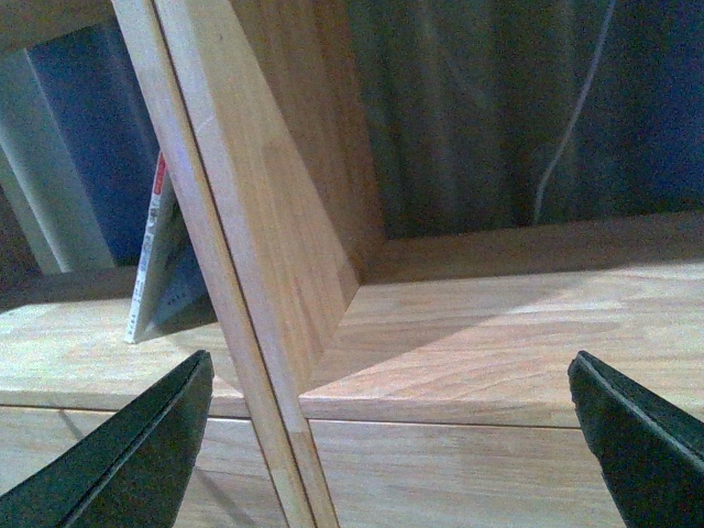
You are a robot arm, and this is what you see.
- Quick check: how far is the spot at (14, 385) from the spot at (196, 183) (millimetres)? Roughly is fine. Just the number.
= 306
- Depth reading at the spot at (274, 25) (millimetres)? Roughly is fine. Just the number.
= 317
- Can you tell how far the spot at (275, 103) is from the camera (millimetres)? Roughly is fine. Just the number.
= 309
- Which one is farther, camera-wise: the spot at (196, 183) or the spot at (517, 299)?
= spot at (517, 299)
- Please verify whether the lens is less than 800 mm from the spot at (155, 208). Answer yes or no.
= yes
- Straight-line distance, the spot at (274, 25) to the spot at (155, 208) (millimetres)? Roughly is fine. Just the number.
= 175
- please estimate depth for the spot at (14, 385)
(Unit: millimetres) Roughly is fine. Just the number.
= 397
